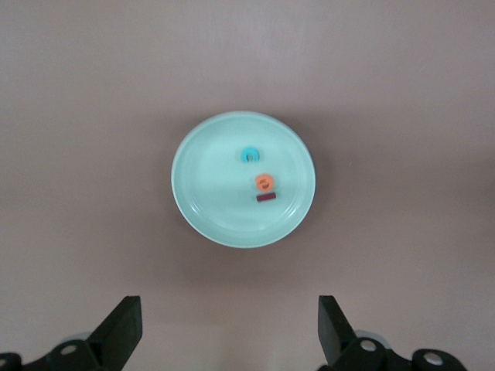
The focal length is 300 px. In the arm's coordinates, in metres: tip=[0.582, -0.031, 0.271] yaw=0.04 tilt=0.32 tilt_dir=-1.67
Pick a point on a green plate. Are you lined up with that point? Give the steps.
Green plate: pixel (234, 147)
Going straight down, the gripper lands at: (251, 155)
Offset right in the picture ≈ -0.023 m
Offset up in the picture ≈ 0.011 m
Picture right, in the arm's axes = (cos(yaw), sin(yaw)) = (cos(0.04), sin(0.04)) = (0.999, 0.040)
Picture up, in the arm's axes = (-sin(yaw), cos(yaw)) = (-0.040, 0.999)
Move = offset right × picture right + offset up × picture up = -0.023 × (0.999, 0.040) + 0.011 × (-0.040, 0.999) = (-0.023, 0.010) m
Goal = tip + move = (0.582, -0.031) + (-0.023, 0.010) = (0.559, -0.021) m
Distance to move = √((-0.023)² + 0.010²) = 0.025 m
Lined up (within 0.02 m)? 0.025 ≥ 0.02, so no
